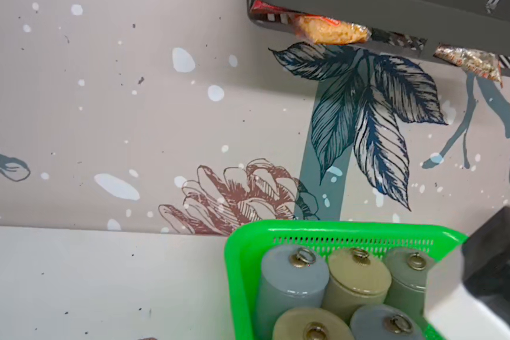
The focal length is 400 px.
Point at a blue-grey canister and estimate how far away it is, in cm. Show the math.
Location: (293, 270)
Edge pixels: (257, 291), (322, 299)
Apparent size = √((322 - 257)² + (299 - 291)²) = 65 px
True size ≈ 7.2 cm
Depth = focal length · true size / apparent size = 400 · 7.2 / 65 = 44.3 cm
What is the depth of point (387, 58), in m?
0.626
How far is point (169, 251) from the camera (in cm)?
57.2
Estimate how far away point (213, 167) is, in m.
0.627
